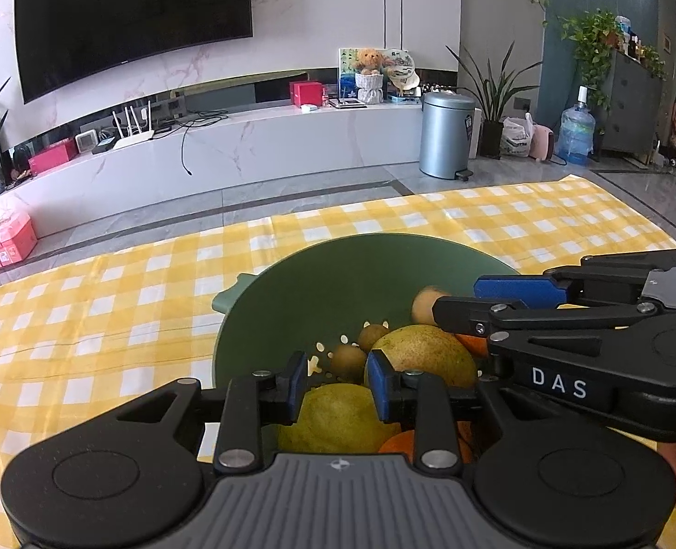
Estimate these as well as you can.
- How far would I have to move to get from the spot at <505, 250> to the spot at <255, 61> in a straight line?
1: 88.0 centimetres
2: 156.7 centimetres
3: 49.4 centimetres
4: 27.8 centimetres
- 2
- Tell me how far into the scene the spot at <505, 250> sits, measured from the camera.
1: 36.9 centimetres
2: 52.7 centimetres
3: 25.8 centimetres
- 1
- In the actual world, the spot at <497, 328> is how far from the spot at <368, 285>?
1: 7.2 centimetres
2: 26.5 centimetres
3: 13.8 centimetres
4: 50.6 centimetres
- 3
